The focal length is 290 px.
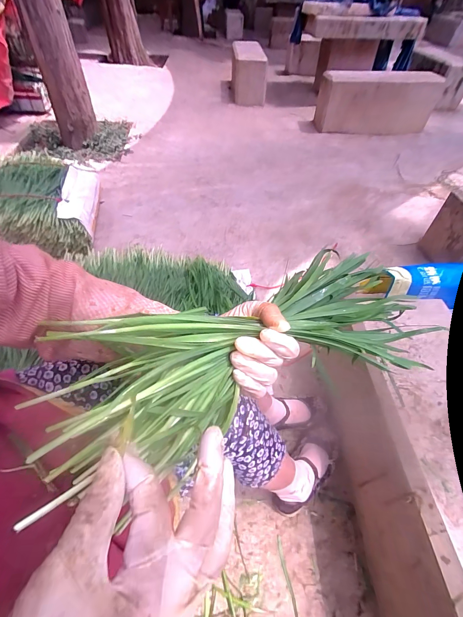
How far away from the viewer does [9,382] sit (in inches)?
14.46

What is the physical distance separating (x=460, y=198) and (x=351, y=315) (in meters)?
1.22

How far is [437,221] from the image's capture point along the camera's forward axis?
4.222 feet

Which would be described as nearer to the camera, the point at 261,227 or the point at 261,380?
the point at 261,380

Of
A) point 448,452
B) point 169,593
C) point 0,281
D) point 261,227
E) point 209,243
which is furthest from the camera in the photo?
point 261,227

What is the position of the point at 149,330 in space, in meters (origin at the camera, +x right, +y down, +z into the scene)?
(-0.077, 0.020, 0.272)

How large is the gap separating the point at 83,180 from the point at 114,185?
0.29 metres

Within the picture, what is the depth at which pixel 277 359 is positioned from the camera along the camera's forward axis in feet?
0.95

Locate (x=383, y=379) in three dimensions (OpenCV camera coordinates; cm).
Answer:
(29.8, 13.9, 57.2)

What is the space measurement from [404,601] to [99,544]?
1.923 ft

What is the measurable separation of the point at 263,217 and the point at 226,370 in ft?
4.61

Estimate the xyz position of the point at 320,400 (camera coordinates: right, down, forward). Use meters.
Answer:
(0.242, 0.250, 0.792)

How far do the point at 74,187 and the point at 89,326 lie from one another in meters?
1.25

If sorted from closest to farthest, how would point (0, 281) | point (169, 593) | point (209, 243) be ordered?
point (169, 593), point (0, 281), point (209, 243)

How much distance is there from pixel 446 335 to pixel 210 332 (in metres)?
0.63

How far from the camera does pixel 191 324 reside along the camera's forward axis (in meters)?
0.27

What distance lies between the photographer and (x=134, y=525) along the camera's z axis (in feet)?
0.49

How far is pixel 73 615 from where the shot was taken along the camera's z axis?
0.12 metres

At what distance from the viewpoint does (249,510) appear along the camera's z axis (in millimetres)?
663

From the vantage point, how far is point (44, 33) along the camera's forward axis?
138.6 centimetres

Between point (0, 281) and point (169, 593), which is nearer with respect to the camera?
point (169, 593)

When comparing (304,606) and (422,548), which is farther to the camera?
(304,606)

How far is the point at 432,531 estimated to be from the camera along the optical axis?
42.4 centimetres
